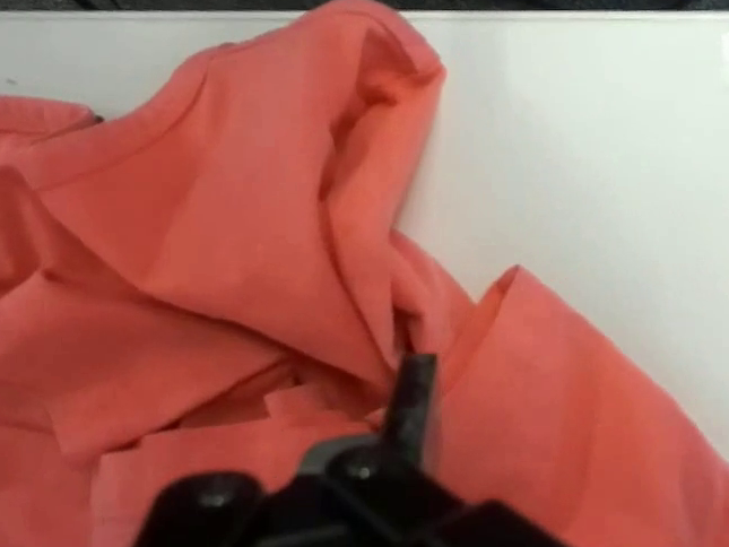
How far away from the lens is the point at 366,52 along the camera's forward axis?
27.3 centimetres

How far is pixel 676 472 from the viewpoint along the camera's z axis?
0.258m

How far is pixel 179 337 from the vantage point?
301 millimetres

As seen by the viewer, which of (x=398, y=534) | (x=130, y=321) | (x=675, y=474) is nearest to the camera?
(x=398, y=534)

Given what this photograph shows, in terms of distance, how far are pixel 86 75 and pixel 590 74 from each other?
17.1 cm

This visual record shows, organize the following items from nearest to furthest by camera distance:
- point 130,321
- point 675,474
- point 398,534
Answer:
point 398,534
point 675,474
point 130,321

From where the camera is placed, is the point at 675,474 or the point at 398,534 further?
the point at 675,474

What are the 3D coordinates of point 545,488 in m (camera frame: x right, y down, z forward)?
(0.060, 0.072, 0.272)

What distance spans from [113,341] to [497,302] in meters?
0.133

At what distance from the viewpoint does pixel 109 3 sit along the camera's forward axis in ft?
3.521

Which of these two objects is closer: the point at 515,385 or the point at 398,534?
the point at 398,534

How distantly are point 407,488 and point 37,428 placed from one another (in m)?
0.239

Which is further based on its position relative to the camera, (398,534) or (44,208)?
(44,208)

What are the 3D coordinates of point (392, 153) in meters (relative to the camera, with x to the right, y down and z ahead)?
(0.009, -0.039, 0.269)

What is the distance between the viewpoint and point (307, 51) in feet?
0.879

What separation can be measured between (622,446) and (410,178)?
11.4 cm

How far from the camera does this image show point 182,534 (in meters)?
0.105

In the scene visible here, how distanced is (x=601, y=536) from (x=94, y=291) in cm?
19.0

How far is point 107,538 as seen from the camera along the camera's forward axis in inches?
11.49

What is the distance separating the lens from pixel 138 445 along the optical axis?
30.8 cm

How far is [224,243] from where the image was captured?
27.0 cm

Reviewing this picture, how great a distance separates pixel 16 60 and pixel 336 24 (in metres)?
0.115

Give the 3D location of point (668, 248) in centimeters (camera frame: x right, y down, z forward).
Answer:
(10.3, -0.9, 27.0)
